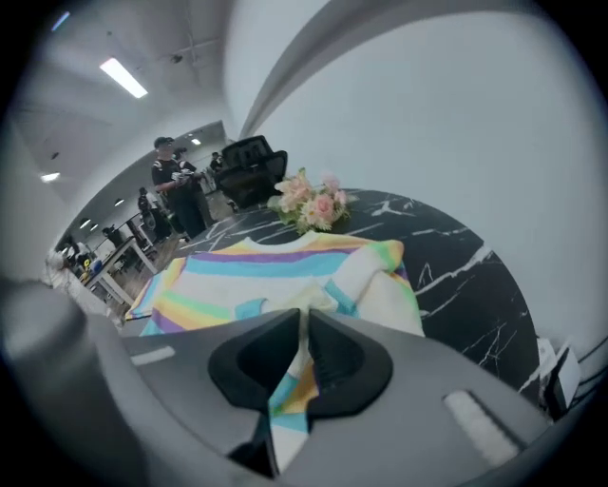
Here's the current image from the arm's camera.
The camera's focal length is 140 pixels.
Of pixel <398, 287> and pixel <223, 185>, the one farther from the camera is pixel <223, 185>.
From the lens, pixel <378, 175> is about 65 cm away.
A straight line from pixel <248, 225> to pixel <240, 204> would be 80 cm long.
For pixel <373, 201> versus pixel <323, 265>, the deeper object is pixel <373, 201>.
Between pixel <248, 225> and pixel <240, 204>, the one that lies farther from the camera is pixel <240, 204>.
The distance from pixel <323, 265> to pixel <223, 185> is 95 cm.
